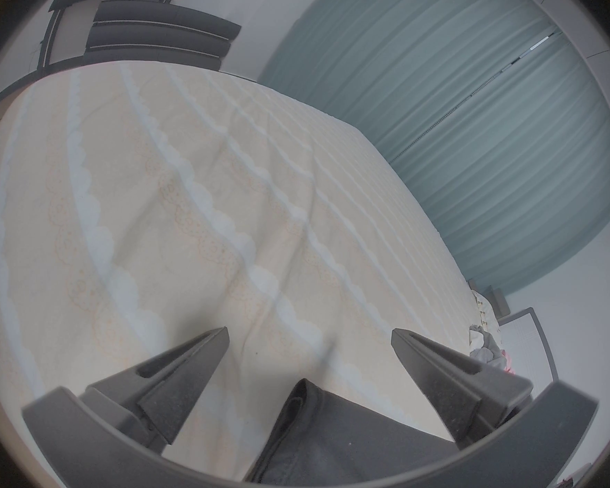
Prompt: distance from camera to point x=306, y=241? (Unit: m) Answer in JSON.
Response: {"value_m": 0.171}

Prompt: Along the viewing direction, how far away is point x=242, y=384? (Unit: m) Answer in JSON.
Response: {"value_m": 0.081}

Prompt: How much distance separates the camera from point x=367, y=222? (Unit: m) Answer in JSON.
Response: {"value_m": 0.287}

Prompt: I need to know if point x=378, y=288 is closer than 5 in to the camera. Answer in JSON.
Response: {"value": false}

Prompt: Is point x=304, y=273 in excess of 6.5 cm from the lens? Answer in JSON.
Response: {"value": true}

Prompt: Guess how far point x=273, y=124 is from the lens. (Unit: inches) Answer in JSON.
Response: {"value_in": 10.5}

